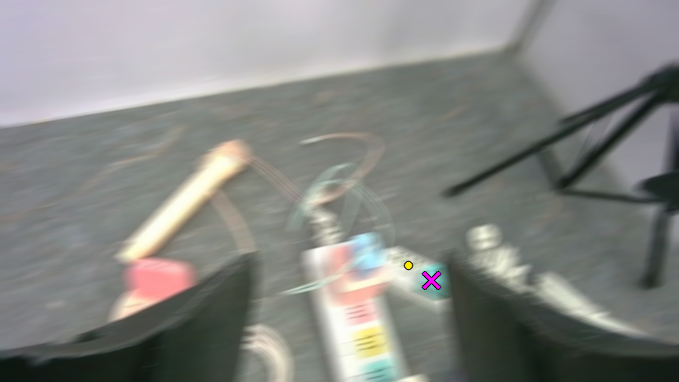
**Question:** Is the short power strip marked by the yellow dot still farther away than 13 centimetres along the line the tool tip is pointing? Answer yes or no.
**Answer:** Yes.

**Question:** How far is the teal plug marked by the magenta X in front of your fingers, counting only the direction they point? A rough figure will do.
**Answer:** 17 centimetres.

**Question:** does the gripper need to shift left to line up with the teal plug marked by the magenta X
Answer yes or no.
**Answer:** No.

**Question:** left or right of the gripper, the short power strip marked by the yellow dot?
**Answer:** Right.

